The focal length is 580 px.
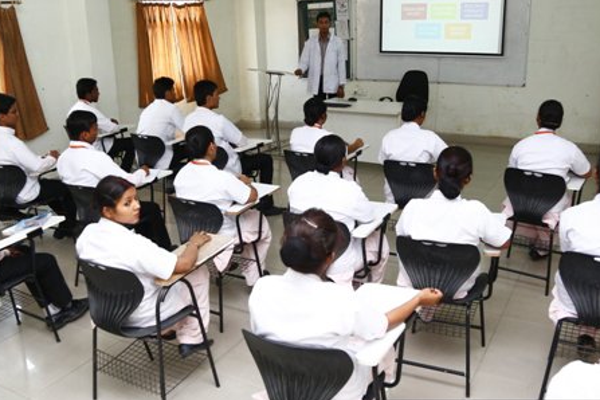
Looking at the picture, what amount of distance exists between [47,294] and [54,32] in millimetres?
4012

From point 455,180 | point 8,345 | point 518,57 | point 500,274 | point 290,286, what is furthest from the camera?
point 518,57

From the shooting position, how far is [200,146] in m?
3.67

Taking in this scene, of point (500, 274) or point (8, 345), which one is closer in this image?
point (8, 345)

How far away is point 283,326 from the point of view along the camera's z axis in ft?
6.65

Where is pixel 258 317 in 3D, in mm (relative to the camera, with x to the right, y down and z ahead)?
(-147, 416, 2067)

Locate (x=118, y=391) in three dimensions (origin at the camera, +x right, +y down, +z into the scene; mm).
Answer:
(-964, 1018, 3114)

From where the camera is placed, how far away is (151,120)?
224 inches

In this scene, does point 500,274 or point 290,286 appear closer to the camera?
point 290,286

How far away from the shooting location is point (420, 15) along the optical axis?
803cm

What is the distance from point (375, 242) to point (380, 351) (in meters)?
1.74

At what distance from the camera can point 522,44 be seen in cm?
754

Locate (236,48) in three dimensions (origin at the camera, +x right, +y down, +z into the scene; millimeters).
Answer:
(-1029, -2467, 9551)

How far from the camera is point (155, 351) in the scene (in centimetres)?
349

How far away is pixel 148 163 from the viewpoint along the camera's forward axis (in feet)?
18.2

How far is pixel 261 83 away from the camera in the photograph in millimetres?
9664

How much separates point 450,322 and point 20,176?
3.32 meters

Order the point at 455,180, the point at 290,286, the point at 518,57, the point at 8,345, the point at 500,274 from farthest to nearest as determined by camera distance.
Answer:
the point at 518,57, the point at 500,274, the point at 8,345, the point at 455,180, the point at 290,286

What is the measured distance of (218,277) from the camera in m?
3.92

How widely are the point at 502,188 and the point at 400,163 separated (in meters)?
2.39

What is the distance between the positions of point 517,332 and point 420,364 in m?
0.82

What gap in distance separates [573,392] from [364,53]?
24.8ft

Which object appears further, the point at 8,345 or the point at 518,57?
the point at 518,57
